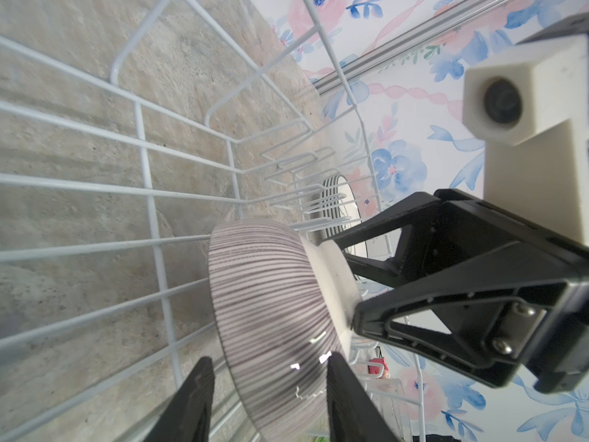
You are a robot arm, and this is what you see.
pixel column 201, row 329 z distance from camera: 17 centimeters
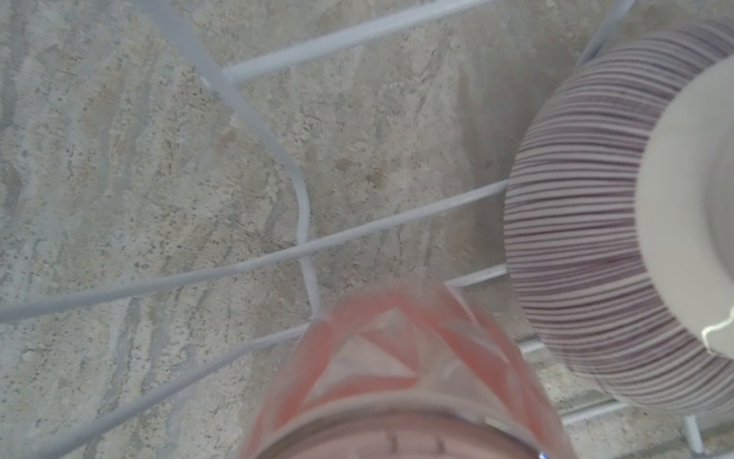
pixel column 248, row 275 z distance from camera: 17 centimeters
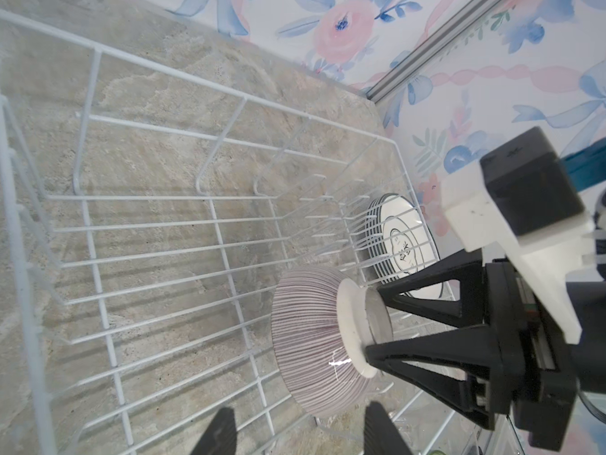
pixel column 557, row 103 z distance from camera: 61 centimeters
